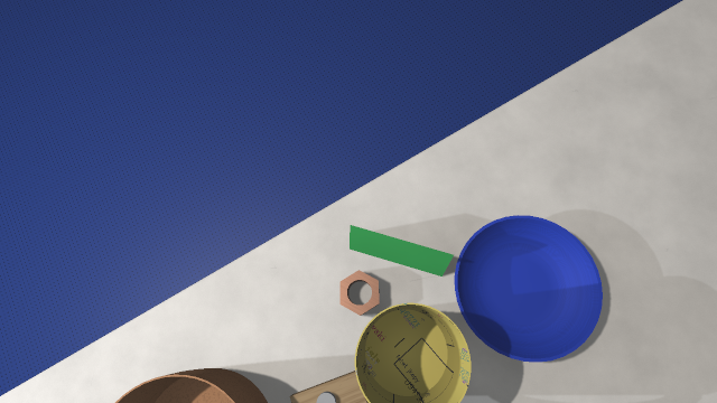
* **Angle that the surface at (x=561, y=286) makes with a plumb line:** 68°
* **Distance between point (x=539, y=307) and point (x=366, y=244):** 18.3 centimetres
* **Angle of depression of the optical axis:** 75°
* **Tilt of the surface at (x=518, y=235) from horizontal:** 37°
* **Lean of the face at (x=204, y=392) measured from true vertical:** 90°
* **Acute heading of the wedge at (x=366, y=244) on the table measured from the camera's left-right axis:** 17°
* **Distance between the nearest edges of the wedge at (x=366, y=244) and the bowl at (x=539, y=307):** 0.7 centimetres
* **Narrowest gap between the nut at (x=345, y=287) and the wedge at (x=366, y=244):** 2.0 centimetres
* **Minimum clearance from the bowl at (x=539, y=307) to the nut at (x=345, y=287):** 7.3 centimetres
